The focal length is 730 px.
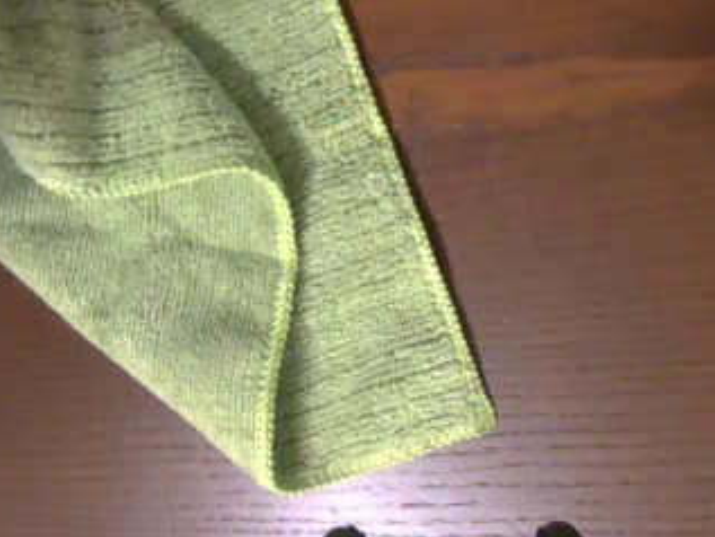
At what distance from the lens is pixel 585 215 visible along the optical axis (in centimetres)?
19.6

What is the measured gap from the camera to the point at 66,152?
0.767ft

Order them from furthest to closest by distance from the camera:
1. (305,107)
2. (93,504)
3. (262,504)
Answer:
(93,504) → (262,504) → (305,107)

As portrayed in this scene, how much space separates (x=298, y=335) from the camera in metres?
0.23

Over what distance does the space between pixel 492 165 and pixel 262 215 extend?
7.0 centimetres

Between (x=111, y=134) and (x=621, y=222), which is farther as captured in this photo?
(x=111, y=134)

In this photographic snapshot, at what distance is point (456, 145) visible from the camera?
0.673ft

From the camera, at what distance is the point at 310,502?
234 mm

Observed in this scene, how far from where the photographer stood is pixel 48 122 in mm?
234

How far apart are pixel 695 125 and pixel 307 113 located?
107 millimetres

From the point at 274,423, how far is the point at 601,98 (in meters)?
0.14

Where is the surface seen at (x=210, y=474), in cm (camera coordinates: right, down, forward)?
(-4.7, 6.8, 24.3)

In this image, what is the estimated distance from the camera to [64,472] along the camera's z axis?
0.858 feet

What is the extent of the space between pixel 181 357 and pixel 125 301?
26 millimetres

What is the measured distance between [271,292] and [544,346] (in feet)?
0.28

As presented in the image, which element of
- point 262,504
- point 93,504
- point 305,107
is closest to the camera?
point 305,107

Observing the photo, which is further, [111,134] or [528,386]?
[111,134]

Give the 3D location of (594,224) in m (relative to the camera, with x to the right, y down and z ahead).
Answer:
(0.065, -0.012, 0.195)

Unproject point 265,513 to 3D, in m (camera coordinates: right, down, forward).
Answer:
(-0.030, 0.080, 0.239)

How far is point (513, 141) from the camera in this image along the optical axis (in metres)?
0.20

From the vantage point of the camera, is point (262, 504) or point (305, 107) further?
point (262, 504)

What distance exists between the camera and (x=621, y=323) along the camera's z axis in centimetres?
19.6

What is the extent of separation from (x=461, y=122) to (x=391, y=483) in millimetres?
110
